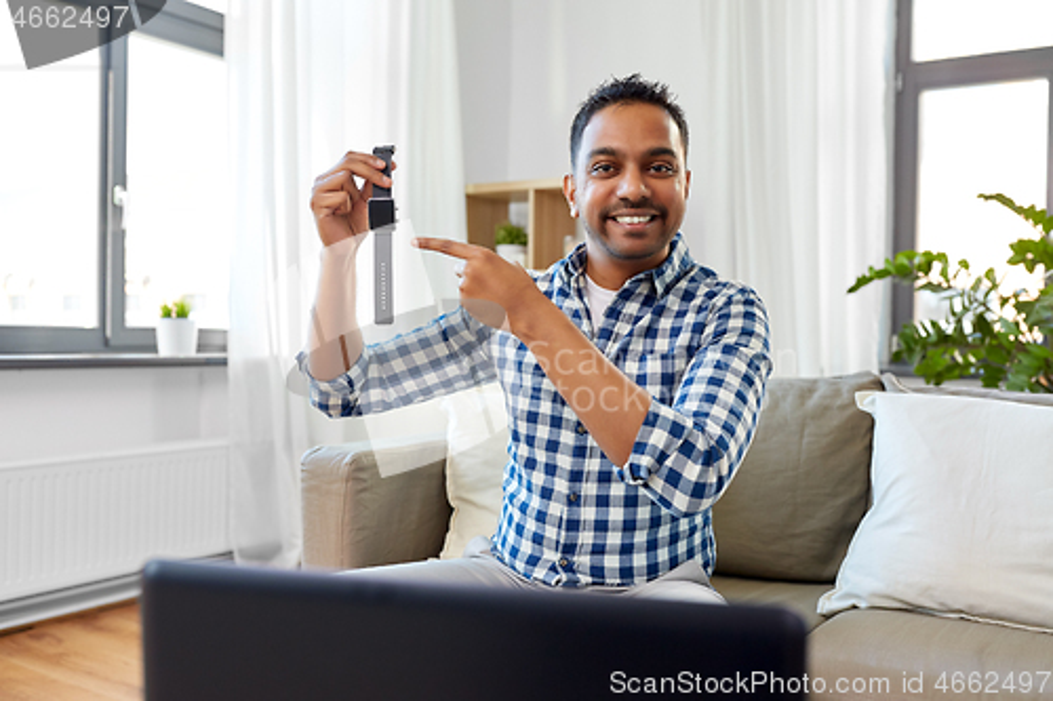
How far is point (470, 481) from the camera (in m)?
1.66
